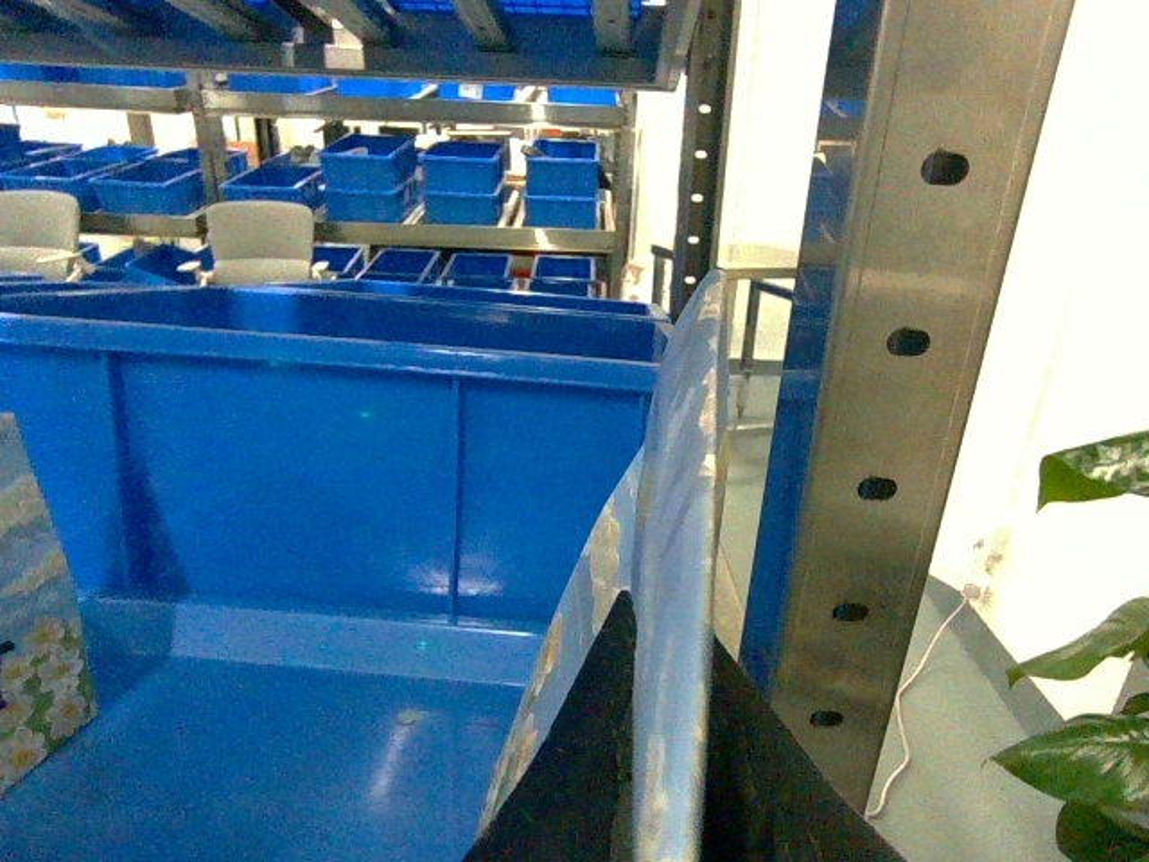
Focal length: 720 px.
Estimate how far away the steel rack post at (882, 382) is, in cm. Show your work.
True span: about 4.8 cm
Edge pixels: (822, 367), (968, 405)
Span in pixels = sqrt((968 - 822)^2 + (405 - 367)^2) = 151 px
Depth = focal length * true span / span in pixels = 720 * 4.8 / 151 = 22.9 cm
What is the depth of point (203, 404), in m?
0.39
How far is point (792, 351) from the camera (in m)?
0.25
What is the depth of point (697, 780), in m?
0.07
